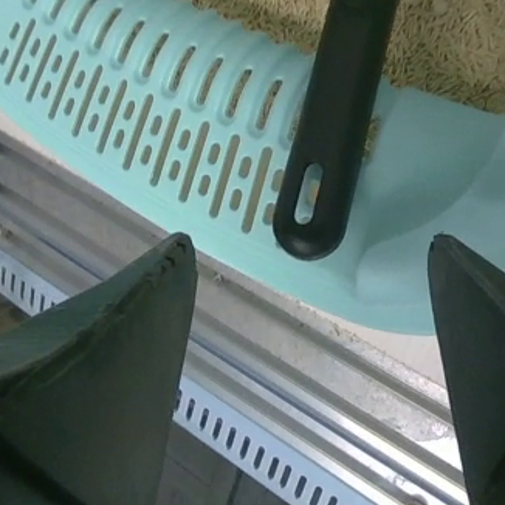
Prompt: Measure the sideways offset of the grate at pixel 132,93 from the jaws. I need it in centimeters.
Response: left 7.0 centimeters

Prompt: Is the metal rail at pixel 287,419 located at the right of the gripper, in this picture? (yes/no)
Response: no

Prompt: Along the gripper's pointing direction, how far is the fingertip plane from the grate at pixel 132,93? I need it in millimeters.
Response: approximately 90 millimeters

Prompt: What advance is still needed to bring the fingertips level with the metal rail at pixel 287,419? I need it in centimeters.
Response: approximately 3.2 centimeters

